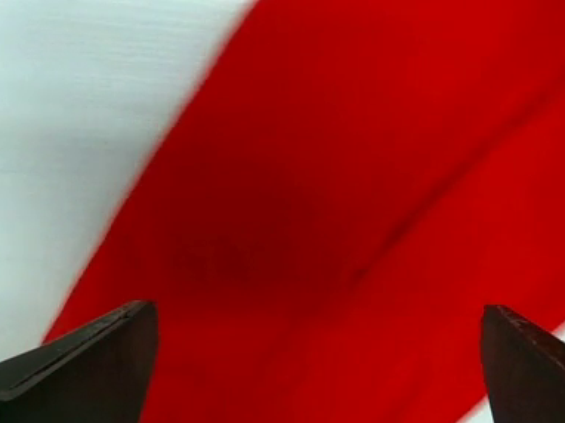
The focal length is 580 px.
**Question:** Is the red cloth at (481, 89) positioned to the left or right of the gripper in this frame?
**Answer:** right

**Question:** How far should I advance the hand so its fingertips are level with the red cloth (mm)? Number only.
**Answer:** 135

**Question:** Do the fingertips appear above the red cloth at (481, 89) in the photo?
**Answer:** no

